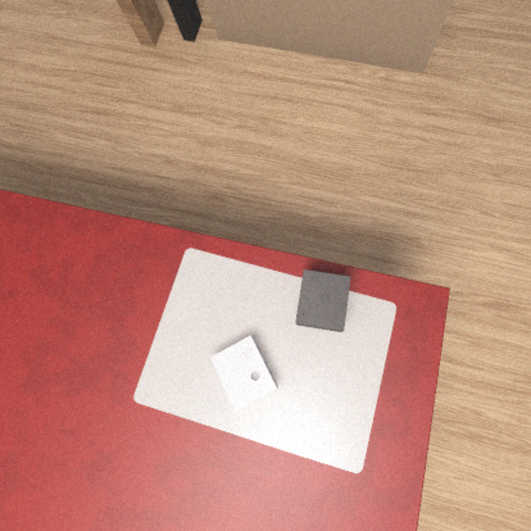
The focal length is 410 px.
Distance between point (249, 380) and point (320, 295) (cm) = 16.2
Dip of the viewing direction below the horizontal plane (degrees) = 77
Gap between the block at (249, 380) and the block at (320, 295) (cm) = 6.8
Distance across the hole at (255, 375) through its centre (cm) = 1.4
